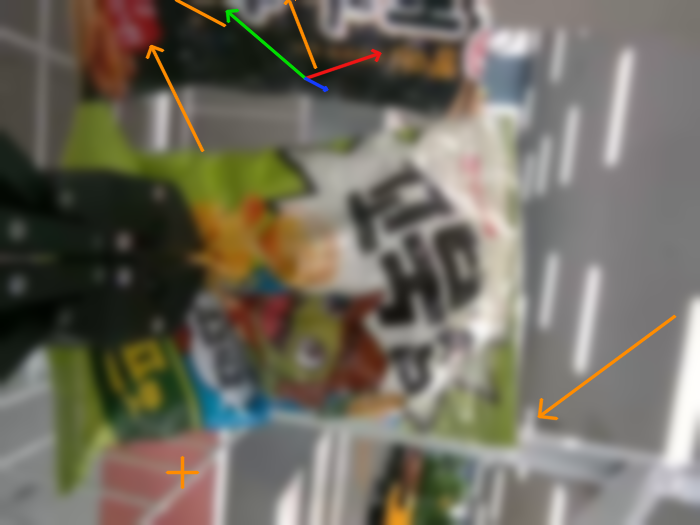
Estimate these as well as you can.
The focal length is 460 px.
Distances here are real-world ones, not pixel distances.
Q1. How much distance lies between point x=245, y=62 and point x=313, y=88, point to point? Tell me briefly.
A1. ~0.04m

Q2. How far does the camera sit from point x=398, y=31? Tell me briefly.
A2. It's roughly 0.21m from the lens.

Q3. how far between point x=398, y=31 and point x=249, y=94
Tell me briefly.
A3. Straight line: 0.10m.

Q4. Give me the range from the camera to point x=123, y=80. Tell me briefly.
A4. Close to 0.21m.

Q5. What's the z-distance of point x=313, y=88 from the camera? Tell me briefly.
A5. Close to 0.23m.

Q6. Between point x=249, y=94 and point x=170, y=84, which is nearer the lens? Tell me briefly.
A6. Point x=170, y=84, by the look of it.

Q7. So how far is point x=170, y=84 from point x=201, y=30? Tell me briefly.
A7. 0.03m

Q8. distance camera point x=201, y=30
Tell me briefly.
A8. I'd estimate 0.20m.

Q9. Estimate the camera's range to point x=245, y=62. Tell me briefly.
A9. I'd estimate 0.22m.

